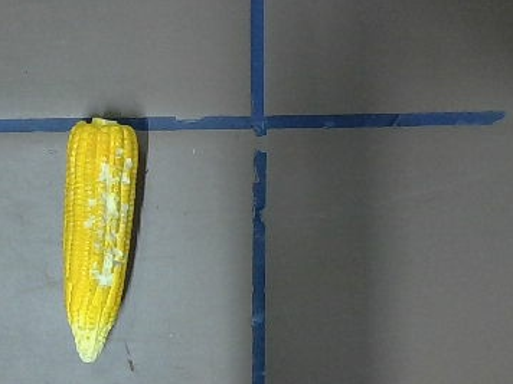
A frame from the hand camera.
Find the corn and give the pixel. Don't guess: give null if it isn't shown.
[101, 233]

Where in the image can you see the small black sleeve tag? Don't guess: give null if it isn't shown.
null

